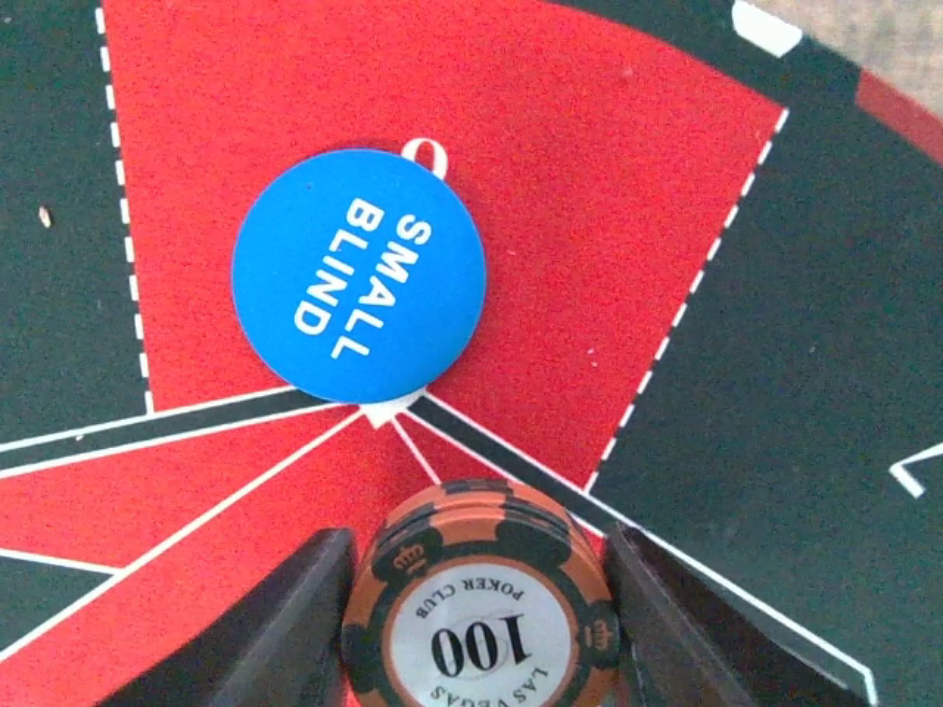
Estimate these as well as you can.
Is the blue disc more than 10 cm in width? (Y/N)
N

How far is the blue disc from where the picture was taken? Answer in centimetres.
approximately 11.0 cm

